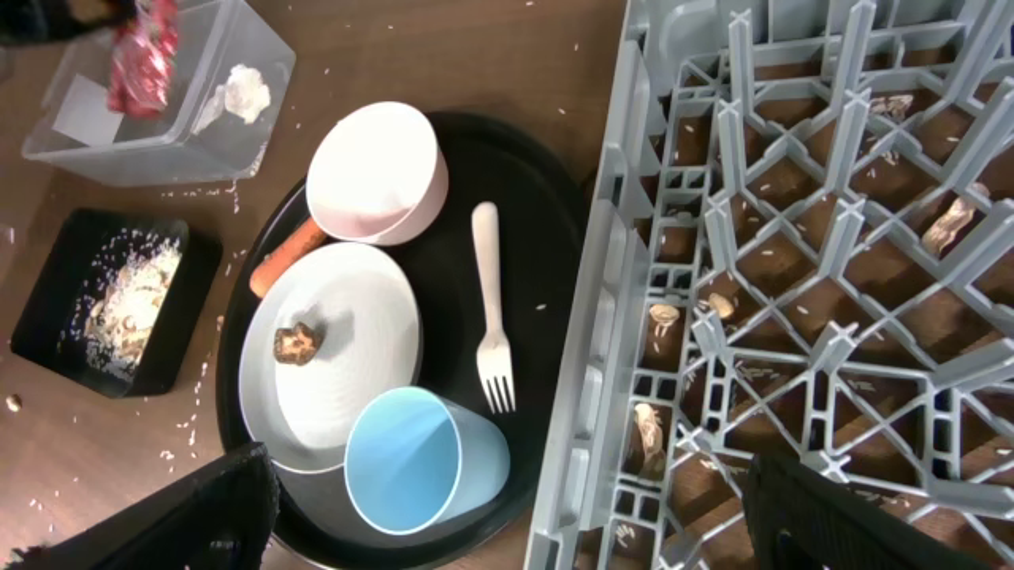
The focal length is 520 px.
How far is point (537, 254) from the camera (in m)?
0.377
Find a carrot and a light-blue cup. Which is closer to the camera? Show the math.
Carrot: at (282, 255), depth ≈ 46.1 cm
Light-blue cup: at (428, 458), depth ≈ 34.1 cm
Comparison: 34.1 < 46.1
Closer to the camera: light-blue cup
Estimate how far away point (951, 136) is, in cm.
28.4
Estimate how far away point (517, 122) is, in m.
0.430
